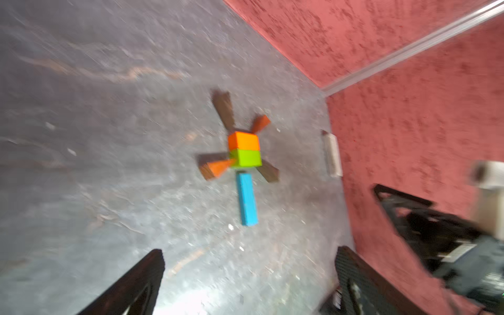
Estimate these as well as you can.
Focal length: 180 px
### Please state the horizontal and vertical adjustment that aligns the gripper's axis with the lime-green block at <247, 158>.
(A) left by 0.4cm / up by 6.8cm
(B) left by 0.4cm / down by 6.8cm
B

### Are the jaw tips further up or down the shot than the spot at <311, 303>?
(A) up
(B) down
A

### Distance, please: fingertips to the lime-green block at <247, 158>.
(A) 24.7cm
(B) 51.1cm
A

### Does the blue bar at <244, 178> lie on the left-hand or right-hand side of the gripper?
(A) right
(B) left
B

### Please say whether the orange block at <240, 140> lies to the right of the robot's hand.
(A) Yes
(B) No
B

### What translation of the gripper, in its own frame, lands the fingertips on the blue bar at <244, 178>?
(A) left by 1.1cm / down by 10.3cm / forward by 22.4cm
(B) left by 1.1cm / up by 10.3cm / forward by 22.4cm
A

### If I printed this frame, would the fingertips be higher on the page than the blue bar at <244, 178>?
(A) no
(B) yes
A

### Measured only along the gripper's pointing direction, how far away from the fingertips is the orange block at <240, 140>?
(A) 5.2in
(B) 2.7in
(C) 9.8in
C

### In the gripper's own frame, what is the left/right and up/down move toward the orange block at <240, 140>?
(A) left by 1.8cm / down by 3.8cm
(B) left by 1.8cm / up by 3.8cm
A

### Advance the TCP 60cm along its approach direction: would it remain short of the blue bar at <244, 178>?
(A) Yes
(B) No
B

